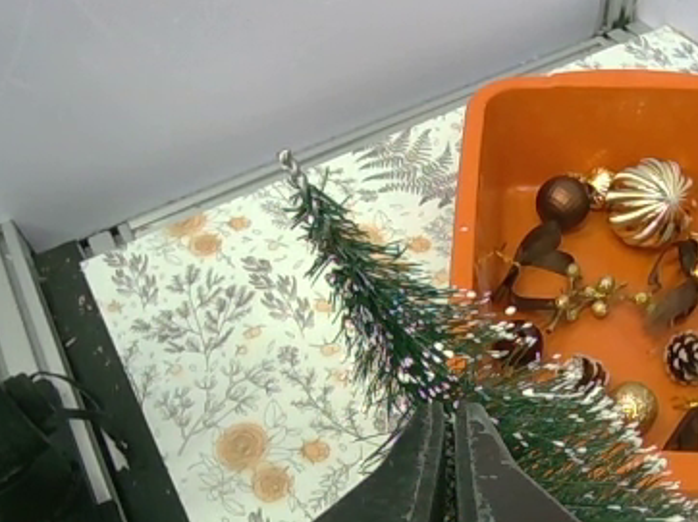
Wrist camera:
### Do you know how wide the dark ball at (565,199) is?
~4.9 cm

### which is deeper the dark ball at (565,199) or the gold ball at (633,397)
the dark ball

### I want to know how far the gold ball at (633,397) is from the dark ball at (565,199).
~20.0 cm

